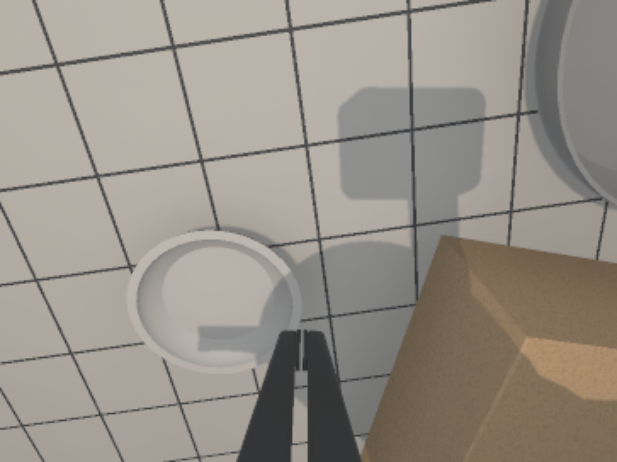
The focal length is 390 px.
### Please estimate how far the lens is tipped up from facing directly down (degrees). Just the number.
26

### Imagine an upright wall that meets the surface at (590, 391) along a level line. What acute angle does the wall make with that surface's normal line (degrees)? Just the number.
0

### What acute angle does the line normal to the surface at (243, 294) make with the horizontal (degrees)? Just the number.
90

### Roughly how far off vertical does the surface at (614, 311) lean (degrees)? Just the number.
0

